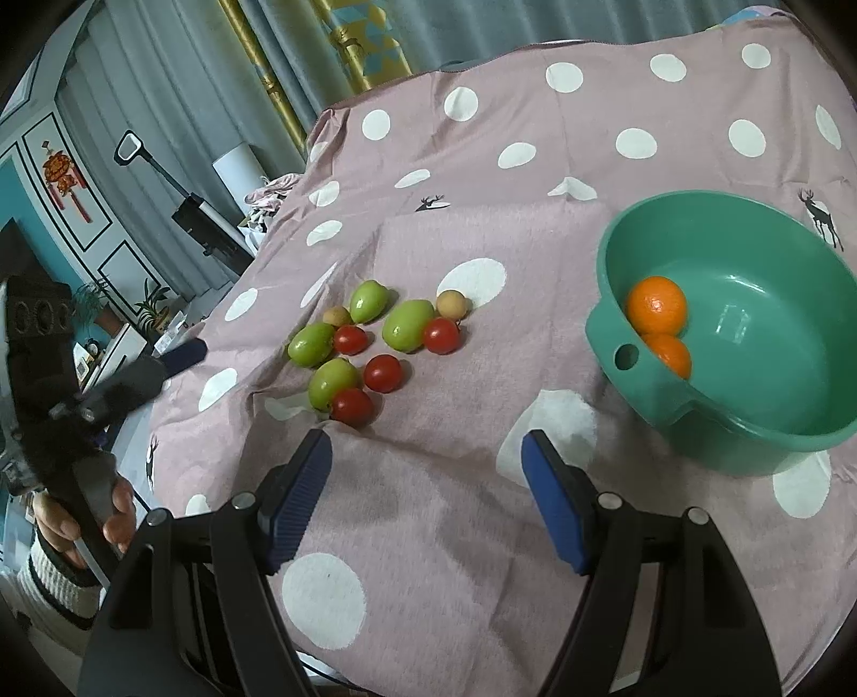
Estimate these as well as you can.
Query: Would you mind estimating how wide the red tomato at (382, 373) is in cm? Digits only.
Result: 3.2
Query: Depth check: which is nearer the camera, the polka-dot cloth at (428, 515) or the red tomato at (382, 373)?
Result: polka-dot cloth
